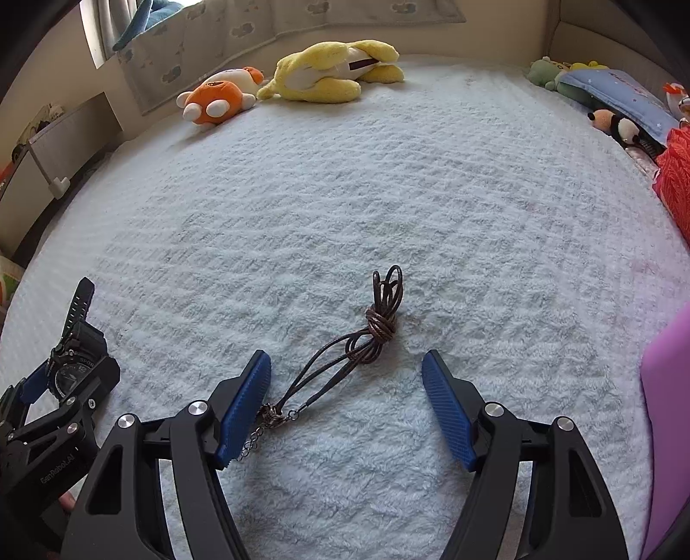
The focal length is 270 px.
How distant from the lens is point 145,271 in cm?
17.1

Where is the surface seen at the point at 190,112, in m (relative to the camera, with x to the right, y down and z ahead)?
(-0.265, -0.308, 0.310)

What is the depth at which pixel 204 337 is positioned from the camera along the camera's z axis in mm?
133

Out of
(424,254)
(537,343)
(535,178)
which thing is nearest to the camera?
(537,343)

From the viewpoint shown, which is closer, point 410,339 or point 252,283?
point 410,339

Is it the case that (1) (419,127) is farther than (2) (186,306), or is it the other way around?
(1) (419,127)

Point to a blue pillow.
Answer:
(612, 94)

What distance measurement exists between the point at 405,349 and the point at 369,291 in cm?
3.6

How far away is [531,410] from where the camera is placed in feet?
0.298

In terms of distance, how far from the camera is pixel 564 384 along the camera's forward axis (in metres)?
0.093

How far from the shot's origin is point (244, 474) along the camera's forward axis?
0.300 feet

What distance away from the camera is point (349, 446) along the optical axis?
0.316 ft

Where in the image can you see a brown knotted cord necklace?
(366, 344)

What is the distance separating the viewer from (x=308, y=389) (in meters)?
0.112

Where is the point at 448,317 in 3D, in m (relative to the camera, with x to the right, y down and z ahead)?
(0.049, 0.011, 0.122)

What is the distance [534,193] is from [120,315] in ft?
1.153

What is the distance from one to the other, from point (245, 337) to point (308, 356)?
3.7 cm

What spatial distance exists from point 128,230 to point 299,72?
0.320 meters

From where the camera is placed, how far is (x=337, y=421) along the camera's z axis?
4.05 inches

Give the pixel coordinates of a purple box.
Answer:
[668, 409]
